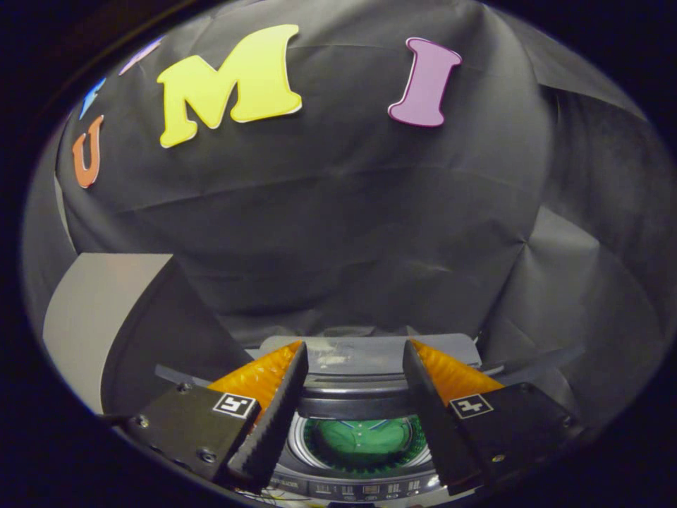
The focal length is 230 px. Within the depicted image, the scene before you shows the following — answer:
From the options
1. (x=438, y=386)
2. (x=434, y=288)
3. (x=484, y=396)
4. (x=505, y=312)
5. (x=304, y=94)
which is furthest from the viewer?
(x=434, y=288)

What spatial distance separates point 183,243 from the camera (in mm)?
636

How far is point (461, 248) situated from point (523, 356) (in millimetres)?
453

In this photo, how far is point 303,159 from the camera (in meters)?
0.477

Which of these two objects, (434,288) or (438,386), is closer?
(438,386)

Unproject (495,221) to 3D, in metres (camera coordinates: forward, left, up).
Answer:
(0.497, -0.416, 0.102)

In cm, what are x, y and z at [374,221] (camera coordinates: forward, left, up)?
(61.9, -10.0, 10.5)

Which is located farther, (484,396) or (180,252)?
(180,252)

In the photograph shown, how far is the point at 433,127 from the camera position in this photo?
42.2 cm

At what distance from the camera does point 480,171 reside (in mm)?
452

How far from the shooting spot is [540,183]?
35.8 centimetres

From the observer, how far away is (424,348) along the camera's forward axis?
0.129 meters

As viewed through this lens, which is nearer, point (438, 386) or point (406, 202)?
point (438, 386)

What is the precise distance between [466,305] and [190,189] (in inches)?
38.36

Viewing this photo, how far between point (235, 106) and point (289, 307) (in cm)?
82.2

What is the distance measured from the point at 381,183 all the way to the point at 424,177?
115 mm

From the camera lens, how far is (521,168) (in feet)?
1.228

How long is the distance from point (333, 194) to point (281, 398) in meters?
0.534

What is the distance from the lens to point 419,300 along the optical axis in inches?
32.01

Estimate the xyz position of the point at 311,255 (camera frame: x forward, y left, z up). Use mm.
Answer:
(701, 84, -4)

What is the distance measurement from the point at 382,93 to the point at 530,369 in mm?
931

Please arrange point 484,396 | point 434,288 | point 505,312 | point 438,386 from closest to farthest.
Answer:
point 484,396 → point 438,386 → point 505,312 → point 434,288

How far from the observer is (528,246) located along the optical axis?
45.2cm
